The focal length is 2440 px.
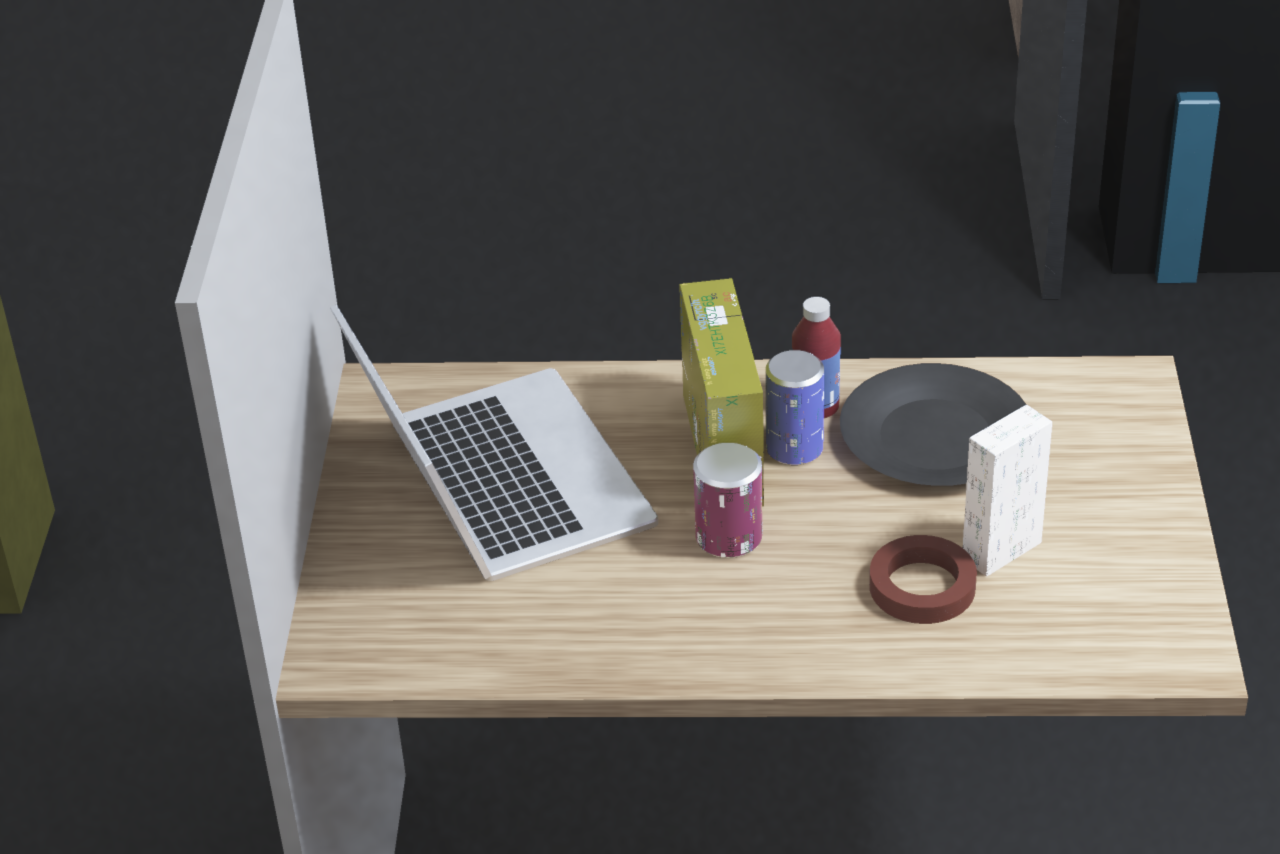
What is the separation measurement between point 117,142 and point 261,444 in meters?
2.445

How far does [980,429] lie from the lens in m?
2.828

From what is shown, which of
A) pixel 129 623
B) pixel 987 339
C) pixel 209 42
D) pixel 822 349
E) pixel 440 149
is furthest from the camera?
pixel 209 42

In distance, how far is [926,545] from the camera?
8.694 ft

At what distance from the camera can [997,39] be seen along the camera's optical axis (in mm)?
4944

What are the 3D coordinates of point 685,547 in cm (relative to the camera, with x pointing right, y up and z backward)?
(5.0, -13.3, -269.7)

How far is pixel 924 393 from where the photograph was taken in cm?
287.8

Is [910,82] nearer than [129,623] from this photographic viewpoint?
No

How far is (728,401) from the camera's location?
8.663 feet

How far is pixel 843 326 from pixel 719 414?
160.9cm

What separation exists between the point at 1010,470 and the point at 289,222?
0.817 m

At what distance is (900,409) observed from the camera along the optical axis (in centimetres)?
286.1

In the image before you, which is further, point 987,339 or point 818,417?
point 987,339

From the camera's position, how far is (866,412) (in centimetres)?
284.7

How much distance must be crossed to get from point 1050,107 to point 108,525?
1.706m

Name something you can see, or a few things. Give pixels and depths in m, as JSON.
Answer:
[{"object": "can", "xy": [794, 407], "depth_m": 2.738}, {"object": "box", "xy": [719, 369], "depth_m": 2.671}]

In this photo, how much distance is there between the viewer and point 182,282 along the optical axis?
87.61 inches

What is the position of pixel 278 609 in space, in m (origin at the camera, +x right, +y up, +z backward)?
(-0.379, -0.191, -2.561)
